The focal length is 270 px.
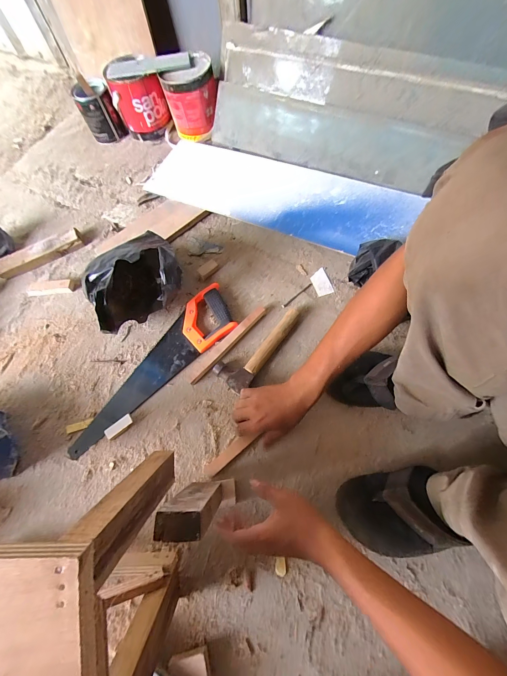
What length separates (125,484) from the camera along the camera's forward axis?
32.8 centimetres

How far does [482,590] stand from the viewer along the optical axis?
400 mm

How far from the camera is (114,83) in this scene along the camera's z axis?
2.373 feet

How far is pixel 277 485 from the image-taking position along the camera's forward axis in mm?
476

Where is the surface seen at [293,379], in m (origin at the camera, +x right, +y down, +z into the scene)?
(0.067, 0.069, 0.451)

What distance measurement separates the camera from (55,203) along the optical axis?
777 millimetres

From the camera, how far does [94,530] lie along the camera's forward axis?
0.808ft

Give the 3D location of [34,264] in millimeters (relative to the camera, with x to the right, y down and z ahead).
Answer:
(-557, -186, 687)

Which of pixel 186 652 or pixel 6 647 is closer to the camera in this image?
pixel 6 647

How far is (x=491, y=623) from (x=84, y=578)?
55.4cm

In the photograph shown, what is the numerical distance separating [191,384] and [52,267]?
50.2 cm

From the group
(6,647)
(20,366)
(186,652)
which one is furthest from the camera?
(20,366)

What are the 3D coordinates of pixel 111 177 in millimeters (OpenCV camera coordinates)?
(-427, -482, 810)

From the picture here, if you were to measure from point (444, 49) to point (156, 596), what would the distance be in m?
1.141

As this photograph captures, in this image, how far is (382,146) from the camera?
68.3 cm

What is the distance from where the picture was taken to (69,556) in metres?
0.216

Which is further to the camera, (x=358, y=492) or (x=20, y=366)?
(x=20, y=366)

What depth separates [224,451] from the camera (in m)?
0.494

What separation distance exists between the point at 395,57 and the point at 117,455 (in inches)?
41.34

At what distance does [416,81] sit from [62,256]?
3.119 ft

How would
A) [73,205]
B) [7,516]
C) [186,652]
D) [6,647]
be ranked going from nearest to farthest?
[6,647] < [186,652] < [7,516] < [73,205]

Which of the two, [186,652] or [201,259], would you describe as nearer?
[186,652]

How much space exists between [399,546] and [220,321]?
0.495m
